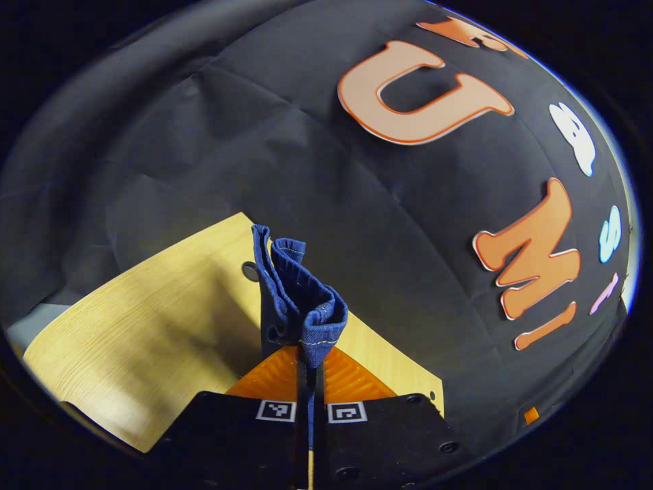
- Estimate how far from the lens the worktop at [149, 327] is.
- Approximately 22.3 cm.
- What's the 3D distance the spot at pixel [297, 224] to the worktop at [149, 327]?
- Approximately 41.5 cm.
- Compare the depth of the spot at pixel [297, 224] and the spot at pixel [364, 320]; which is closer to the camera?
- The spot at pixel [297, 224].
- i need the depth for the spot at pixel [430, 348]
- Approximately 59.5 cm.
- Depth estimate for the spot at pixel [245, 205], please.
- Approximately 55.0 cm.
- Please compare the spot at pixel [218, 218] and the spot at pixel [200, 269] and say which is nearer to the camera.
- The spot at pixel [200, 269].
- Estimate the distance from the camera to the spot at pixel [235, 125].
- Approximately 40.5 cm.
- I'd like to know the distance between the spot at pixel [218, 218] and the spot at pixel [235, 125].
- Approximately 31.1 cm.
